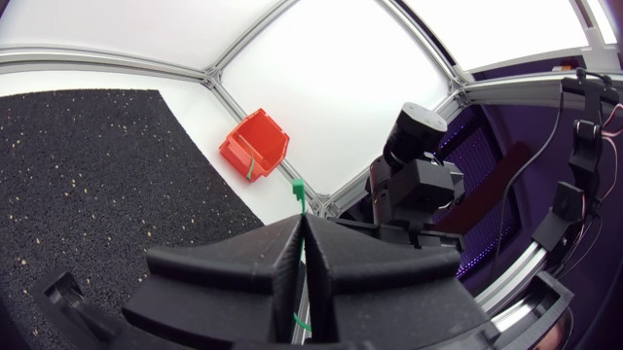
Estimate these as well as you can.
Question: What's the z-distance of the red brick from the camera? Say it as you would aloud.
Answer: Not visible

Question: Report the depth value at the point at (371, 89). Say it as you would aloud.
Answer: Seventy-six centimetres

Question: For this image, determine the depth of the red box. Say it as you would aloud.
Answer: Seventy-four centimetres

